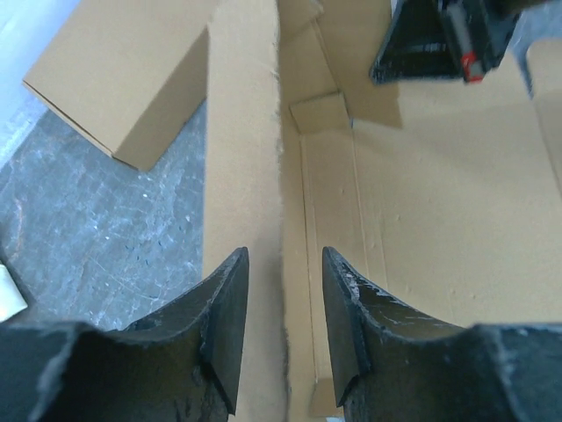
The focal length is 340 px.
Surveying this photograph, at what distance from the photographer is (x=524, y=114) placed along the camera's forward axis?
34.0 cm

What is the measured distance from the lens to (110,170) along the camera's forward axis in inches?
17.62

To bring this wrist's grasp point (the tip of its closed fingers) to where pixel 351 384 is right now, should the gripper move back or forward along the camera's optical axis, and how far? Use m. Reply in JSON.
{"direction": "back", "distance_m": 0.072}

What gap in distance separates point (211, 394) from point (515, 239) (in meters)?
0.34

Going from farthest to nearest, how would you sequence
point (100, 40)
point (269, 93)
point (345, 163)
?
point (100, 40), point (345, 163), point (269, 93)

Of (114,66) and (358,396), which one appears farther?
(114,66)

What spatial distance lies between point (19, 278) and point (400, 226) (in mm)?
489

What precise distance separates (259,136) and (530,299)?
0.29 metres

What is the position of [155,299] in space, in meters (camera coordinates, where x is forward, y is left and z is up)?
(0.400, 0.153, -0.104)

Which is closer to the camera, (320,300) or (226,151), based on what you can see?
(226,151)

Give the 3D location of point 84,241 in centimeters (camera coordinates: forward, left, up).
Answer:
(43.7, 26.0, -4.0)

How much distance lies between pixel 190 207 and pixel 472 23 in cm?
32.8

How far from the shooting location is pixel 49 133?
1.586 feet

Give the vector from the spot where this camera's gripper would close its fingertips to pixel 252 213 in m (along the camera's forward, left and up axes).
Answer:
(0.036, 0.016, 0.018)

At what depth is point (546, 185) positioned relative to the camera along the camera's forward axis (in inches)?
12.76

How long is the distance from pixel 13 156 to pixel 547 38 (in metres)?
0.69

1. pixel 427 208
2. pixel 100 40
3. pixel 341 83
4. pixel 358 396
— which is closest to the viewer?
pixel 358 396

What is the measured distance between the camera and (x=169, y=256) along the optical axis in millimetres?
405

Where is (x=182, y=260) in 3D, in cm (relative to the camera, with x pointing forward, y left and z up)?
(40.0, 12.2, -5.9)

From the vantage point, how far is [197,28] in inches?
14.83

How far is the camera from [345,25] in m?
0.24

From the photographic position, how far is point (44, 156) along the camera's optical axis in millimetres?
478

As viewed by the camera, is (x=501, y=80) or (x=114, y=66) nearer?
(x=501, y=80)

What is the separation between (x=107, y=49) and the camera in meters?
0.40

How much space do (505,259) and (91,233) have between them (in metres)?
0.47

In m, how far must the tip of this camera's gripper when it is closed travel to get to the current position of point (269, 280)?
0.03

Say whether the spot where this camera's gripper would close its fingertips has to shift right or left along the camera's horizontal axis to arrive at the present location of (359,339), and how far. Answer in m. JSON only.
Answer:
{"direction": "right", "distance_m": 0.017}
